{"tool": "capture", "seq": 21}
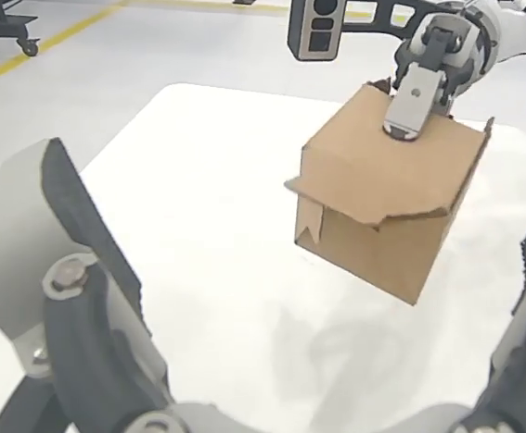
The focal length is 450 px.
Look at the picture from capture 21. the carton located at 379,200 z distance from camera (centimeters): 21.2
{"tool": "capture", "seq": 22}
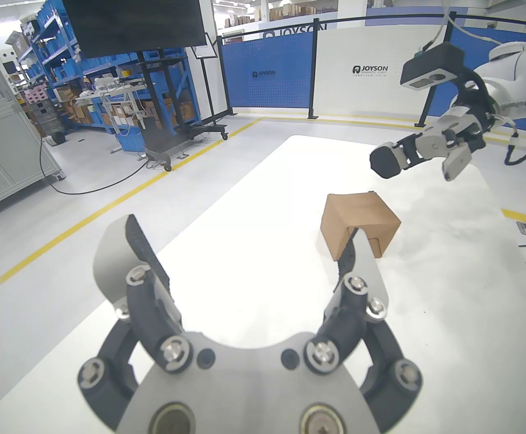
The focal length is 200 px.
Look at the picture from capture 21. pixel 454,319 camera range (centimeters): 40.3
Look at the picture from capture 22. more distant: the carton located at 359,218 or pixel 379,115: pixel 379,115
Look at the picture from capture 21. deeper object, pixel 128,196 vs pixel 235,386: pixel 128,196
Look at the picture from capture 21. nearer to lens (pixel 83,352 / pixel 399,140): pixel 83,352
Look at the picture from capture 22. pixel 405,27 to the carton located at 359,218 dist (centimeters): 305.6
